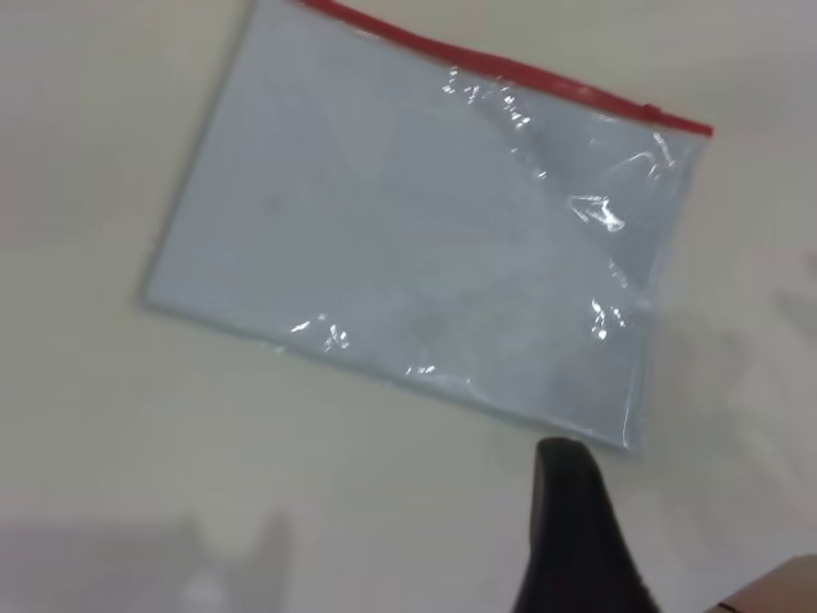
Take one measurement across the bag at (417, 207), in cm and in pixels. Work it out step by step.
Actual size ≈ 30.8 cm
Edge pixels: (199, 140), (654, 281)
Size in pixels = √((654 - 199)² + (281 - 140)²) = 476 px
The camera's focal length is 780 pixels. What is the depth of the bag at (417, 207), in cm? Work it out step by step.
Depth = focal length × actual size / size in pixels = 780 × 30.8 / 476 = 50.5 cm
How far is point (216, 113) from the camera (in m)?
0.477
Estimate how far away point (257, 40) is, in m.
0.496
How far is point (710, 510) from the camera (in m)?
0.506
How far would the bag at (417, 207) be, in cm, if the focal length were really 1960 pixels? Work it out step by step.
Depth = focal length × actual size / size in pixels = 1960 × 30.8 / 476 = 126.8 cm
